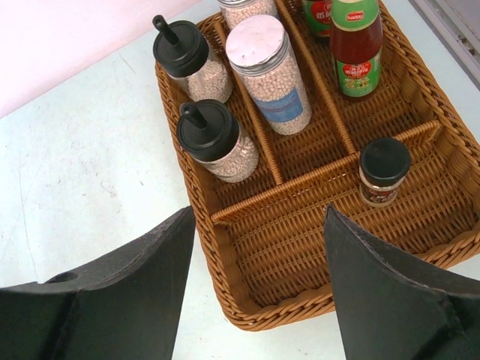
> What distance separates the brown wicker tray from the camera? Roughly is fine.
339 mm
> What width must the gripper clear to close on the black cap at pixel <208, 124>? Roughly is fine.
65 mm
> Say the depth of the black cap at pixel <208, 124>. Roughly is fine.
327 mm
